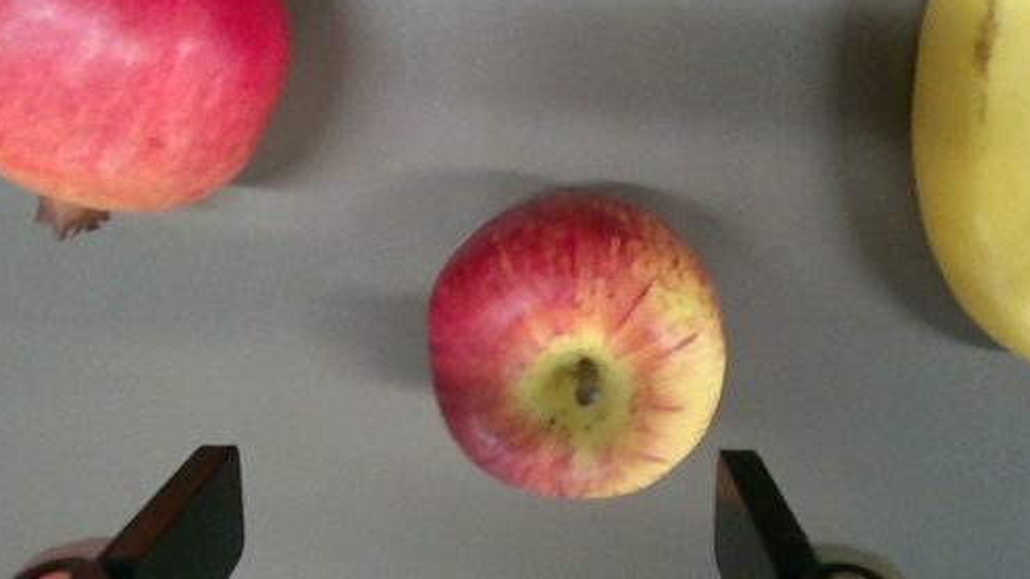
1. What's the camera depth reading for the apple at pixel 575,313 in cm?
17.6
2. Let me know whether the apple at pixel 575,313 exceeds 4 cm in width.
yes
